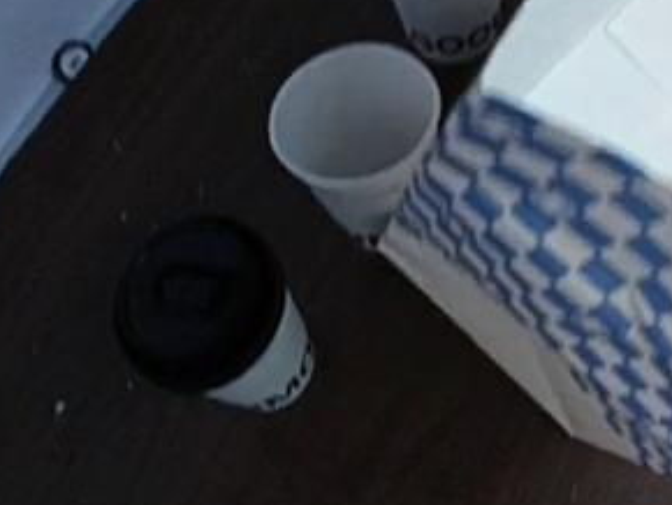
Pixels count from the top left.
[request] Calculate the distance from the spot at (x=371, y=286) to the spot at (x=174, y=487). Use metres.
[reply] I get 0.171 m.
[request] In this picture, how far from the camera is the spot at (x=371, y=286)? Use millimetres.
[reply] The depth is 473 mm.
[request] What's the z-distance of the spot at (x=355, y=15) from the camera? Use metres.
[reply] Maybe 0.567 m.
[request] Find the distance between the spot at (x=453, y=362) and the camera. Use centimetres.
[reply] It's about 44.0 cm away.
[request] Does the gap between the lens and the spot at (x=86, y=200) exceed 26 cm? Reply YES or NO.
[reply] YES
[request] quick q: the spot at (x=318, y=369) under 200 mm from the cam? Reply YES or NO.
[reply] NO
